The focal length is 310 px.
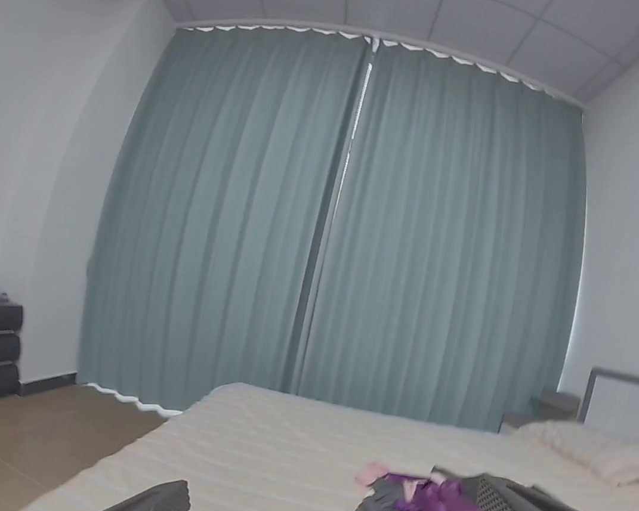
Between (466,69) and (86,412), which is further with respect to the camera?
(466,69)

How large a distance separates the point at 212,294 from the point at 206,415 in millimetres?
1011

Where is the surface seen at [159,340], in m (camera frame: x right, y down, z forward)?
(-1.037, 0.501, 1.813)

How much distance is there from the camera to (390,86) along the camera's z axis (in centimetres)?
206.2

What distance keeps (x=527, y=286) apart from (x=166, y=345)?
2.343 metres

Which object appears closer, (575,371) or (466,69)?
(575,371)

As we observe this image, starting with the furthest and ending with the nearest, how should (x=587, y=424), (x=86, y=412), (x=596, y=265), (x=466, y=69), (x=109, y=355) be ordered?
(x=466, y=69) > (x=109, y=355) > (x=596, y=265) > (x=86, y=412) > (x=587, y=424)

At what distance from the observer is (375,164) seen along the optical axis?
193.3cm

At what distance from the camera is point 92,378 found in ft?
5.885

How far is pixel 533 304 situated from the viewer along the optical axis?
171.8 cm

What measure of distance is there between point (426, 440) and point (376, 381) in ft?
2.075

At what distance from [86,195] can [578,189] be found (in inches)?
132.40

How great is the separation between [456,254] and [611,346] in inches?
42.38

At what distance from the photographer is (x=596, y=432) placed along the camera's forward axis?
3.463ft

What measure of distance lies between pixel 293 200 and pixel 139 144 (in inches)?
48.20

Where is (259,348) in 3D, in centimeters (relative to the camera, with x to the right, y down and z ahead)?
(-36.1, 53.7, 175.0)

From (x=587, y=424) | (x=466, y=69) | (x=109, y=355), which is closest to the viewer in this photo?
(x=587, y=424)

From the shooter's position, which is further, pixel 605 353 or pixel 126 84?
pixel 126 84

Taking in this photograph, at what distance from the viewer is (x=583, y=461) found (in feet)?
2.679

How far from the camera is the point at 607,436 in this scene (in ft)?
3.179

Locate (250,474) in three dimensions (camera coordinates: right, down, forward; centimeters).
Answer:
(-17.3, 50.6, 60.2)

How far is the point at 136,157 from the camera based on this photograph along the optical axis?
6.708 feet

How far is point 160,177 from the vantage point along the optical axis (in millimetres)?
2006
